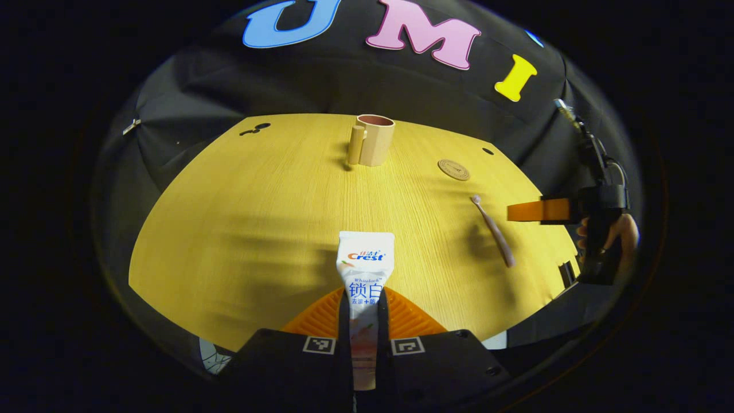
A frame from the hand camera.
Q: Let me know the depth of the paste located at (364,275). No need to be exact. Don't use digits.
A: Five inches
Q: Let me know the depth of the point at (522,191). No need to be exact. Don't use digits.
A: Seventeen inches
Q: Let me know the depth of the cup located at (373,139). No need to be exact. Don't use digits.
A: Thirteen inches
Q: Let me know the depth of the point at (402,156). No need to be exact. Don't use digits.
A: Seventeen inches
Q: Let me know the depth of the point at (364,168). No need to be exact. Don't use digits.
A: Fourteen inches
